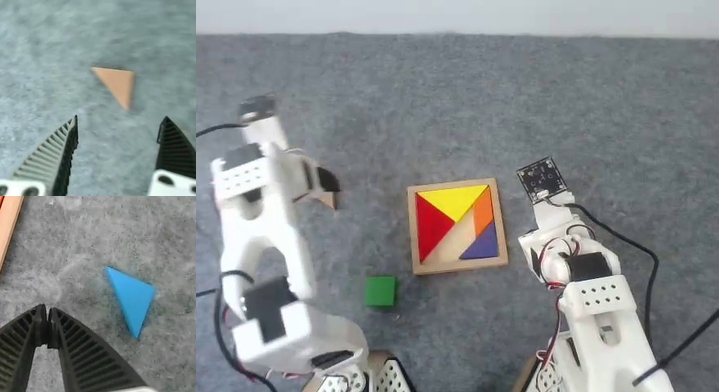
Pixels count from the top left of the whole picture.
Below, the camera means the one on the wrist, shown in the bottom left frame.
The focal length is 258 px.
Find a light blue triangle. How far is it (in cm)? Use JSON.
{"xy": [131, 298], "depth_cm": 16.4}
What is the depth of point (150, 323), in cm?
16.9
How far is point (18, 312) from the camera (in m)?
0.160
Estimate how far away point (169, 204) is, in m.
0.179
